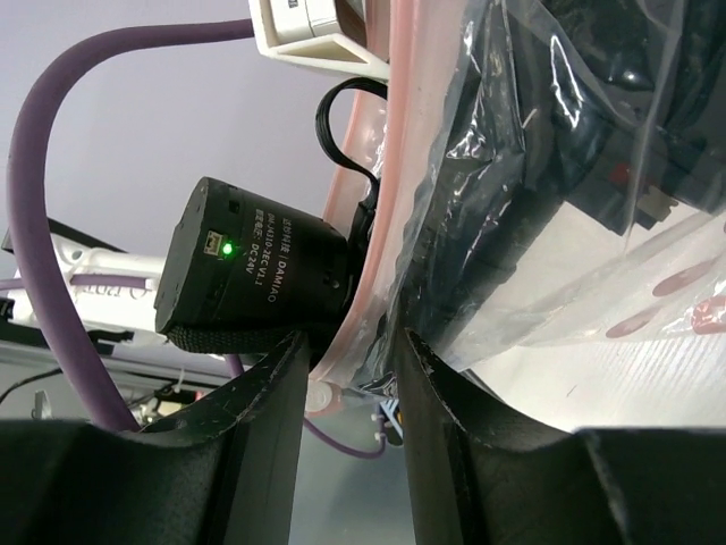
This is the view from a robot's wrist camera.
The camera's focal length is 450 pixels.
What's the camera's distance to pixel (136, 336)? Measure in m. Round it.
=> approx. 0.35 metres
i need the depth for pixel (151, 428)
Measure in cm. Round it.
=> approx. 7 centimetres
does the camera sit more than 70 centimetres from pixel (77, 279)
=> no
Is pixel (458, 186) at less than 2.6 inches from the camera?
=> no
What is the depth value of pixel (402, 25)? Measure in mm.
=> approx. 97 millimetres
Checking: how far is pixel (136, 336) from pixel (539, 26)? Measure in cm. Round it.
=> approx. 35 centimetres
